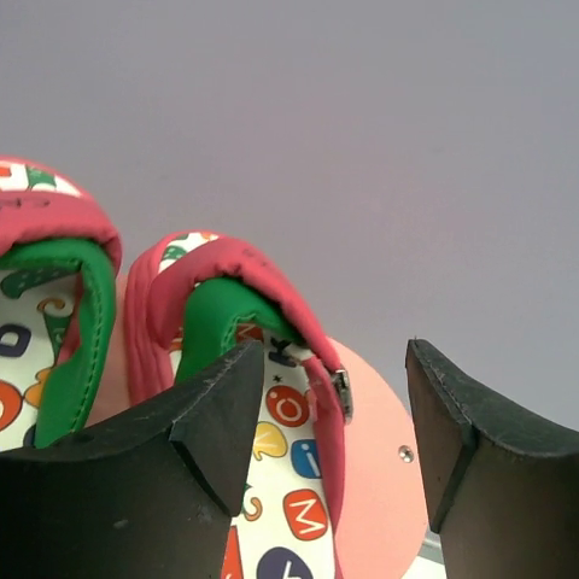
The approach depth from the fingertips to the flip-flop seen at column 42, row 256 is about 36 mm.
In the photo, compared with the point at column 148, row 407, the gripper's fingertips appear higher.
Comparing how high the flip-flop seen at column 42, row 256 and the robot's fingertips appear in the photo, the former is higher.
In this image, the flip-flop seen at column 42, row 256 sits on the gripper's left.
